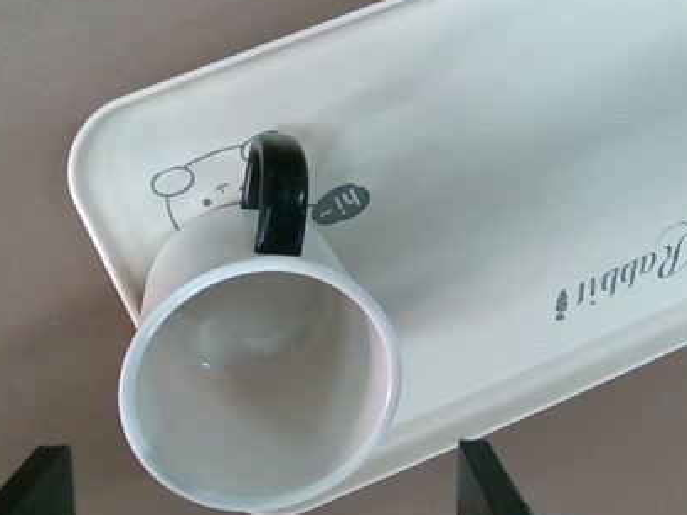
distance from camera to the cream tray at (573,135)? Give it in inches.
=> 12.3 in
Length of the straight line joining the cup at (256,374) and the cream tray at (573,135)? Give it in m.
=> 0.189 m
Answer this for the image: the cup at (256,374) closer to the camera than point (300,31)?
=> no
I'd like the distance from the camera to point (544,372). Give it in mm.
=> 356 mm
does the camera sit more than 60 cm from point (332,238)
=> no
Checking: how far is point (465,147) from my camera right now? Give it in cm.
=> 30.2 cm
